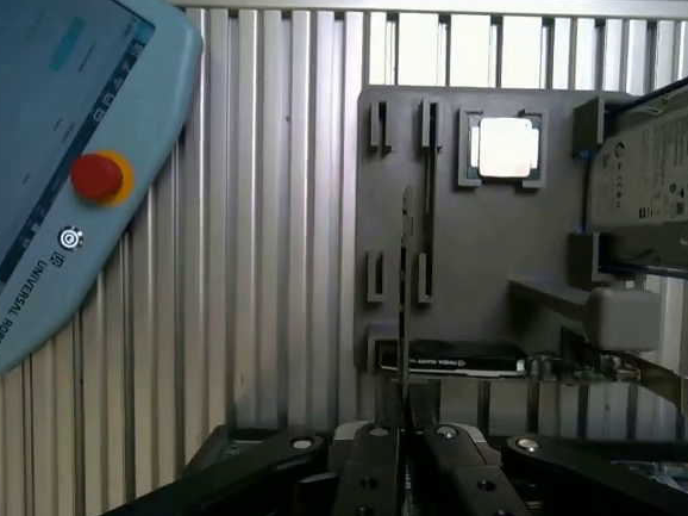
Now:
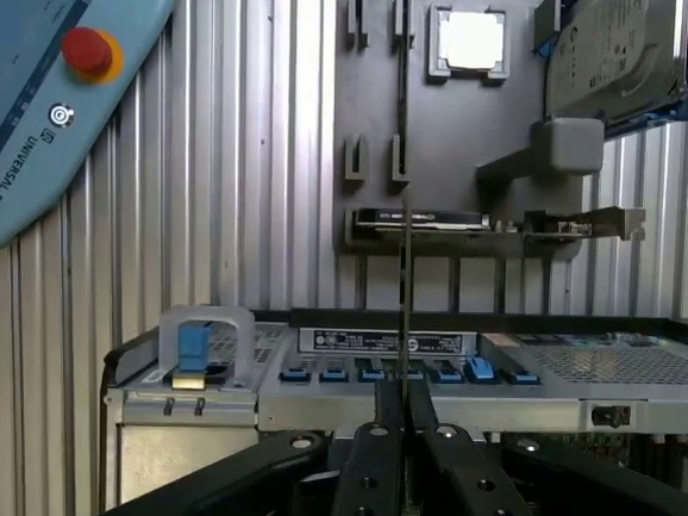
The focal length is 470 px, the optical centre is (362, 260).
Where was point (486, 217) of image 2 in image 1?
[521, 362]
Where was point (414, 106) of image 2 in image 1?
[442, 215]
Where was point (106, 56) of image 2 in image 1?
[116, 179]
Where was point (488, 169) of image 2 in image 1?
[522, 290]
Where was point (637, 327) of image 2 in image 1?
[685, 454]
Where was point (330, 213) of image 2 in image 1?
[351, 330]
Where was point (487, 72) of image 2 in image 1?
[521, 180]
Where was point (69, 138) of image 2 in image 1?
[79, 261]
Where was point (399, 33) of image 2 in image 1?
[426, 144]
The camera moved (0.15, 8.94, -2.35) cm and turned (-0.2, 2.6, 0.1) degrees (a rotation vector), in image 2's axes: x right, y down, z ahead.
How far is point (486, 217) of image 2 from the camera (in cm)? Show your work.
Match in image 1: (521, 362)
Lens distortion: small
Corrected for the turn = (521, 362) rotated by (0.2, -2.6, -0.1) degrees = (498, 359)
Shift in y = 359 - 217 = 142 px
Pixels from centre = 359 - 260 = 99 px
Depth = (focal length * move down - pixels from centre * move ahead) / shift = (470 * 8.94 - 99 * (-2.35)) / 142 = (4201.8 - (-232.65)) / 142 = 4434.45 / 142 = 31.2 cm
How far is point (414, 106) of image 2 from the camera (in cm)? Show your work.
Match in image 1: (442, 215)
Lens distortion: small
Corrected for the turn = (442, 215) rotated by (0.2, -2.6, -0.1) degrees = (420, 214)
Shift in y = 214 - 106 = 108 px
Pixels from centre = 214 - 260 = -46 px
Depth = (focal length * move down - pixels from centre * move ahead) / shift = (470 * 8.94 - (-46) * (-2.35)) / 108 = (4201.8 - 108.1) / 108 = 4093.7 / 108 = 37.9 cm
